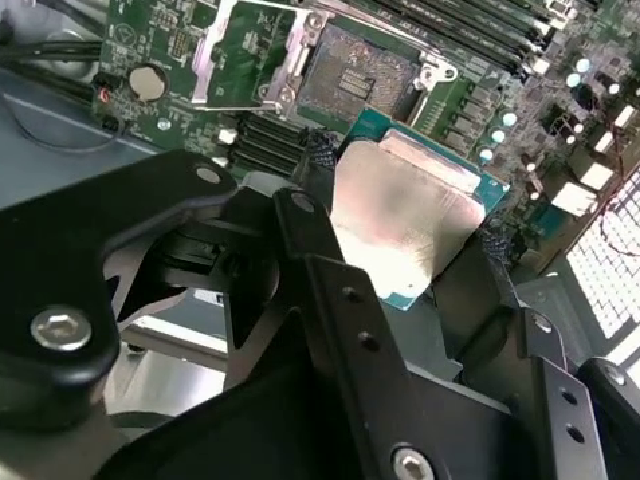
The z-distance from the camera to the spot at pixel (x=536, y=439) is 3 in.
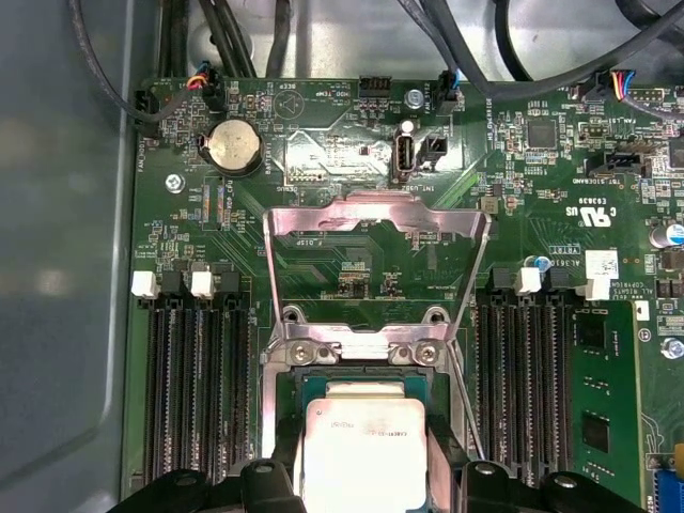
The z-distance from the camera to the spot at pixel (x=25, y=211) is 4 in.
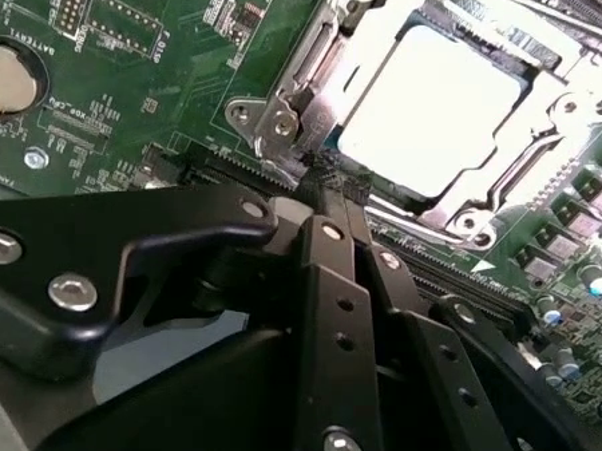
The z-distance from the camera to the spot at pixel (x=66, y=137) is 7 in.
